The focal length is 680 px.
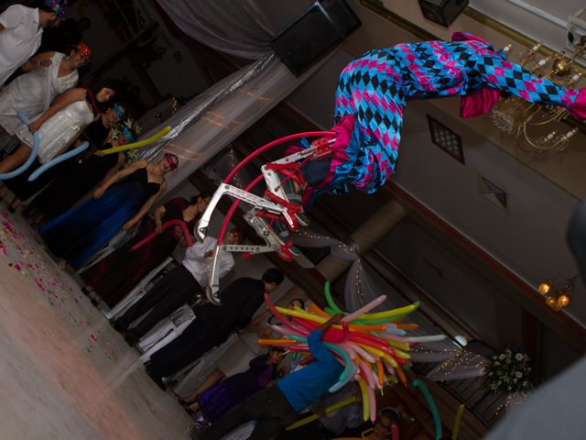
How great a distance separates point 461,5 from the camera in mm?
3480

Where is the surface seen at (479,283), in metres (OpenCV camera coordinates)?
(1.53, 0.52, 5.59)

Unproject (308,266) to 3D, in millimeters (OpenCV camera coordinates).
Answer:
(81, 248, 3641)

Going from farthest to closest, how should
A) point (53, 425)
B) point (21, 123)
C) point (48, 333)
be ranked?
point (21, 123) > point (48, 333) > point (53, 425)

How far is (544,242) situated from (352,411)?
5.32 ft

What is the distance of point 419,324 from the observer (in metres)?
5.64

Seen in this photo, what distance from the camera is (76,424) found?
3.00m

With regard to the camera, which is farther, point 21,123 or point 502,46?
point 21,123

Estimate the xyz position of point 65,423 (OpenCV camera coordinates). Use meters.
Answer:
(-0.95, 0.85, 2.84)

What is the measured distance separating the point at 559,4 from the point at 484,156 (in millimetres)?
1353

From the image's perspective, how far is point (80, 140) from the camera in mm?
4520

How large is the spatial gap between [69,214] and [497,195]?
9.04 feet

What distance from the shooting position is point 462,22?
359cm

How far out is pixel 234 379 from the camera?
15.3 ft

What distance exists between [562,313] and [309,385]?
196cm

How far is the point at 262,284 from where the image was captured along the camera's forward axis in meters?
4.62

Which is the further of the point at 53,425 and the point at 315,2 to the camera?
the point at 315,2

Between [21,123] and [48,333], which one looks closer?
[48,333]

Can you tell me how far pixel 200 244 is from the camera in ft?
14.6

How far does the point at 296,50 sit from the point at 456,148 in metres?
1.25

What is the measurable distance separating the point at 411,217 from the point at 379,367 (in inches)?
98.2

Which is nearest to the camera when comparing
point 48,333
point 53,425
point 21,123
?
point 53,425

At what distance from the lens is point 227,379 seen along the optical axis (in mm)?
4684
